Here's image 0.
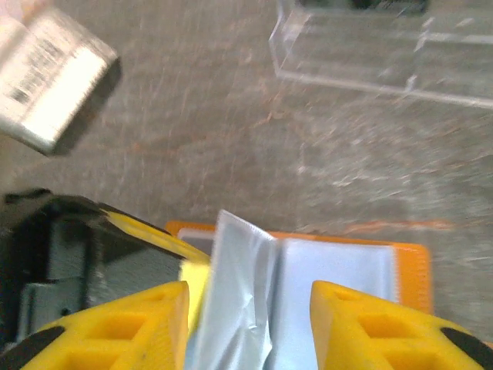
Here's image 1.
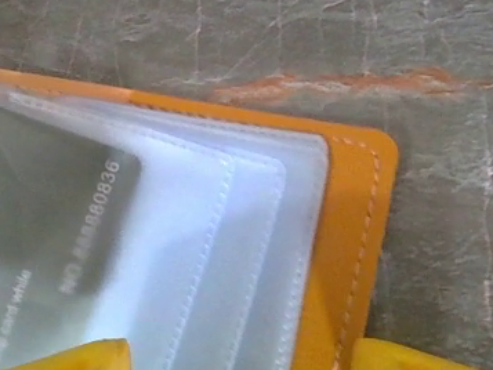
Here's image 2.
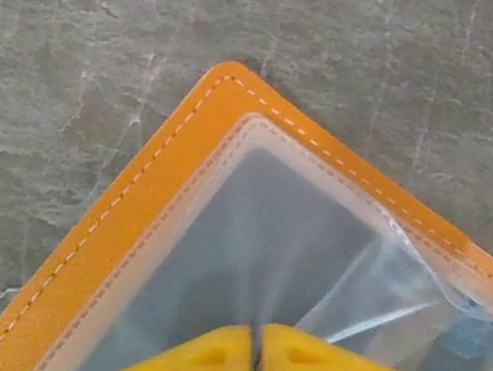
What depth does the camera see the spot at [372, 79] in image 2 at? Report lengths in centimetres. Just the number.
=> 11.4
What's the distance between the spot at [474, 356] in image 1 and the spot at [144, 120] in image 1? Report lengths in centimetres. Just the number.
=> 7.9
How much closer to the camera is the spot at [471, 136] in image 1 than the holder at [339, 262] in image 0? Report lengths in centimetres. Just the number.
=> 5.8
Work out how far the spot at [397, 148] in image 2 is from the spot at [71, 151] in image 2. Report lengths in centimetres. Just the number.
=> 6.4
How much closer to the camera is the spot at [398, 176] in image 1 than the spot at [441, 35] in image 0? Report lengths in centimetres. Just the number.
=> 7.4
